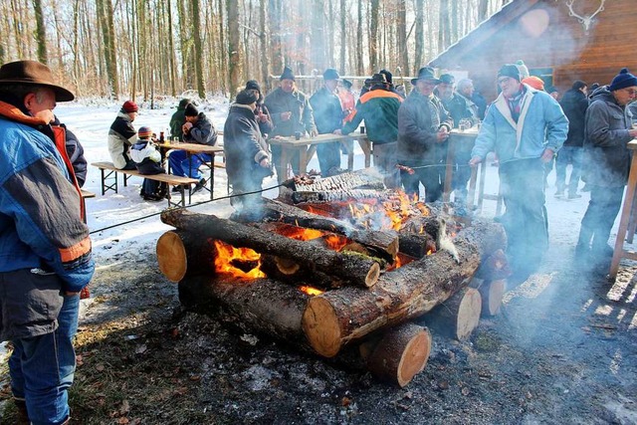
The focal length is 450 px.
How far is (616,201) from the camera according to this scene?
596cm

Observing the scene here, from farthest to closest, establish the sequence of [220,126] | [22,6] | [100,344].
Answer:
[22,6] > [220,126] > [100,344]

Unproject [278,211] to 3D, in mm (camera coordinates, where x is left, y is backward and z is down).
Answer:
(419, -4645, -10)

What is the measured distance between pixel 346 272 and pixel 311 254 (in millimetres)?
398

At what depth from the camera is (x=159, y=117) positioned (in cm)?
1852

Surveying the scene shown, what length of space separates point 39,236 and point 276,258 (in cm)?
201

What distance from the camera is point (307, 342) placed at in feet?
11.2

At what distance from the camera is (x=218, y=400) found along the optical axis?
3.14m

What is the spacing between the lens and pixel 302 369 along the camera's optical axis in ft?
11.5

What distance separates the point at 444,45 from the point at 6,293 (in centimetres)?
2614

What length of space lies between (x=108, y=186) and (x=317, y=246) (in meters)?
6.64

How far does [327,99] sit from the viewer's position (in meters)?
9.84

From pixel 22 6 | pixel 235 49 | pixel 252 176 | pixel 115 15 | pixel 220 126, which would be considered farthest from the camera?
pixel 115 15

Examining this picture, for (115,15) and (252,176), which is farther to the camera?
(115,15)

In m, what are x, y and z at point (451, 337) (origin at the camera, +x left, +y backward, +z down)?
(-1.18, -3.96, 1.11)

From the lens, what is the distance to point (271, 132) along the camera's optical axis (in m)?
8.83

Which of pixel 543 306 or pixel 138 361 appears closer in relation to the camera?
pixel 138 361

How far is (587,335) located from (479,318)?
0.98 m

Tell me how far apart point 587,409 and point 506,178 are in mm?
3381

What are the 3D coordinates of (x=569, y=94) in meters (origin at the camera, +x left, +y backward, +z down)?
(-5.22, -9.27, -2.46)

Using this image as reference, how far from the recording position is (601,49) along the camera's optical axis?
13047 mm

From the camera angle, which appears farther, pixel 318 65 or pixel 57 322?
pixel 318 65

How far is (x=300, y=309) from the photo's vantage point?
351cm
